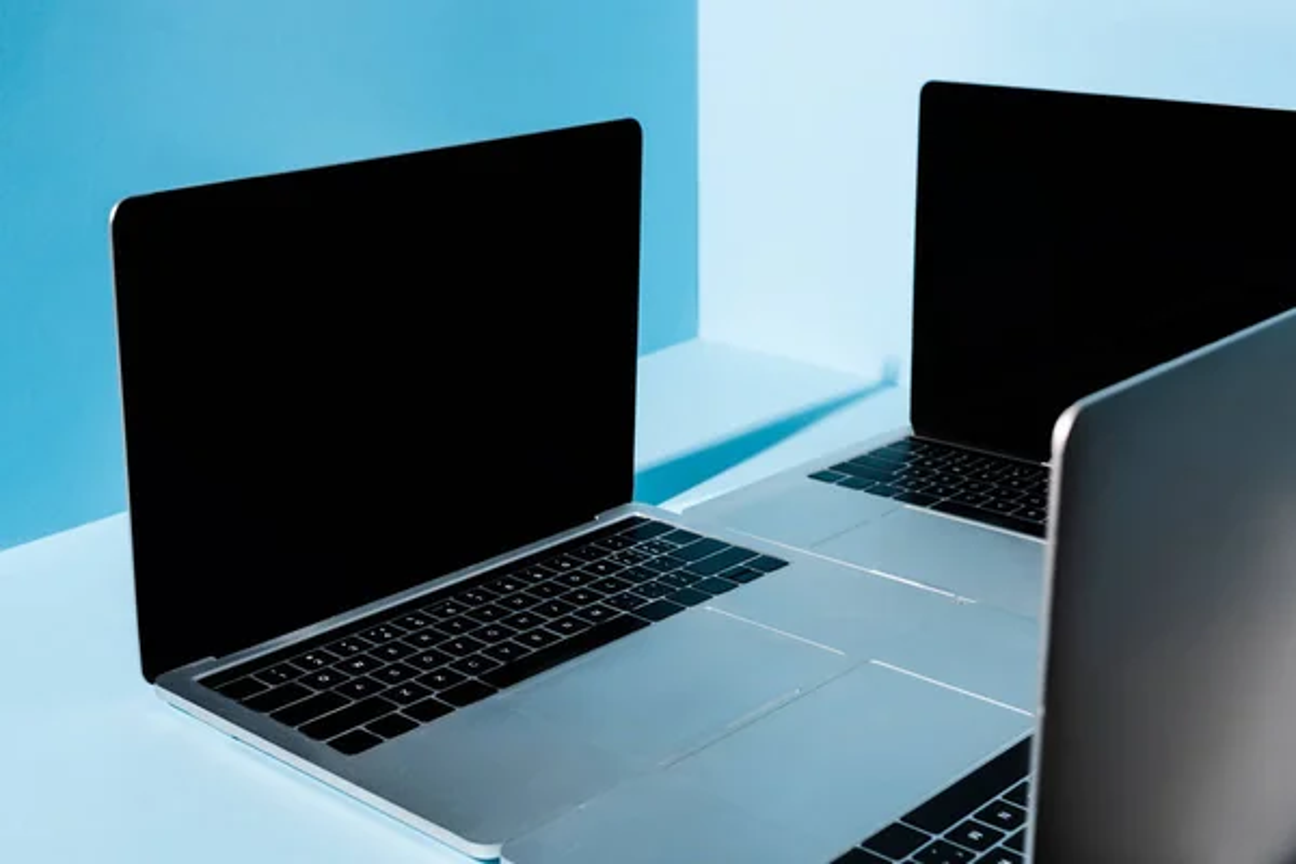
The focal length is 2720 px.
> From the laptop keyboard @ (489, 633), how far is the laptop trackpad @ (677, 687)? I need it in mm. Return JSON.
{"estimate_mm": 95}
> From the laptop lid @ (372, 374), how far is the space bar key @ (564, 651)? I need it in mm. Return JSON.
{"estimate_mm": 146}
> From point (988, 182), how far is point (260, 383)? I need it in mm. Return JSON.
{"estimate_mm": 419}
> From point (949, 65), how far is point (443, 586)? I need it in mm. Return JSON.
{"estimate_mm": 536}
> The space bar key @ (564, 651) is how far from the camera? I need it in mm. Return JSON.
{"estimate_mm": 1155}
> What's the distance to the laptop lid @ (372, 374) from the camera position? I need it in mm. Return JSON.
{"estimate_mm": 1177}
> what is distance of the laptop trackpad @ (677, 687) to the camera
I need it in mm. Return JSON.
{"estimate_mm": 1122}
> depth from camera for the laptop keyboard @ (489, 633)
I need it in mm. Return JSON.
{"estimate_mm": 1170}
